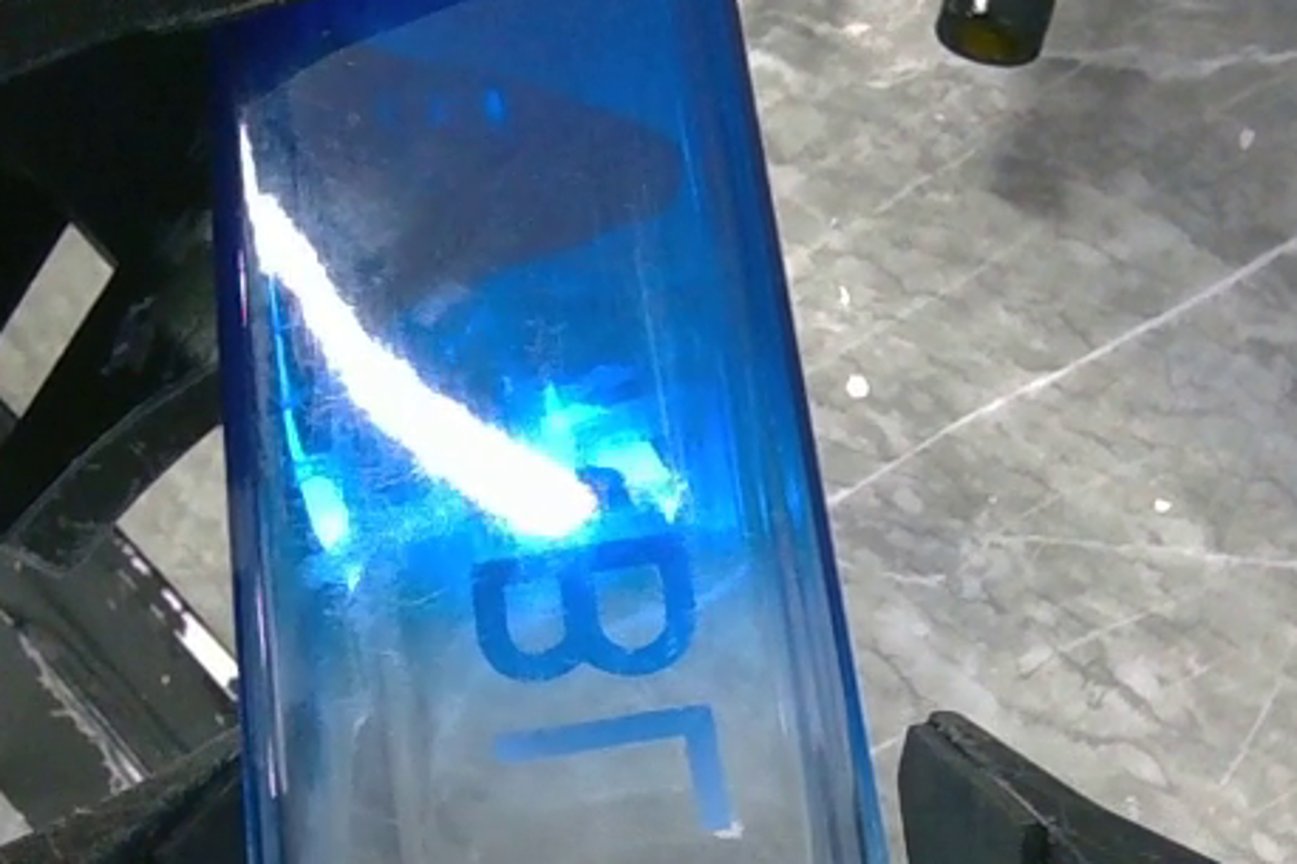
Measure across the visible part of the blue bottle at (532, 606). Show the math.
Physical size ~ 5.8 cm
Edges: (241, 642), (831, 570)
Size in the image = sqrt((831 - 241)**2 + (642 - 570)**2) = 594 px
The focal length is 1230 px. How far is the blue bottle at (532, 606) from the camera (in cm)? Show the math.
Depth = focal length * physical size / size in the image = 1230 * 5.8 / 594 = 12.0 cm
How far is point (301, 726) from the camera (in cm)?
11.7
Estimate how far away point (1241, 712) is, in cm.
34.8
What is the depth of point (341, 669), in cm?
11.8
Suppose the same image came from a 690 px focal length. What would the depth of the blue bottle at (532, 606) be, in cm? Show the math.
Depth = focal length * physical size / size in the image = 690 * 5.8 / 594 = 6.7 cm
